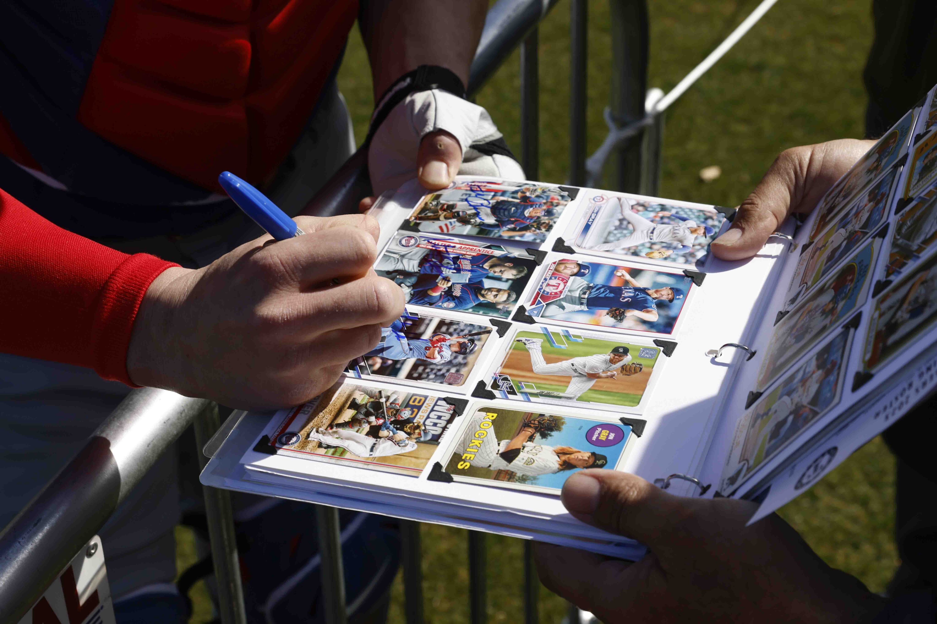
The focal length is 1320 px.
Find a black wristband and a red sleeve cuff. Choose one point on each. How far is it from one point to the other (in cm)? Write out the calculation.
Black wristband: pixel (412, 87), depth ≈ 84.3 cm
Red sleeve cuff: pixel (121, 313), depth ≈ 65.5 cm
Gap across the image ≈ 19.8 cm
Depth gap = 84.3 - 65.5 = 18.8 cm
Total distance = √(gap across the image² + depth gap²) = √(19.8² + 18.8²) = 27.3 cm
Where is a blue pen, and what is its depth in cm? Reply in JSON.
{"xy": [259, 208], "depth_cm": 64.7}
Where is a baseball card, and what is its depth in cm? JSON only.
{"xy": [365, 428], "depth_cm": 63.7}
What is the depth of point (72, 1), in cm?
74.5
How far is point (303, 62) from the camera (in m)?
0.854
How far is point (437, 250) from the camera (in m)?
0.749
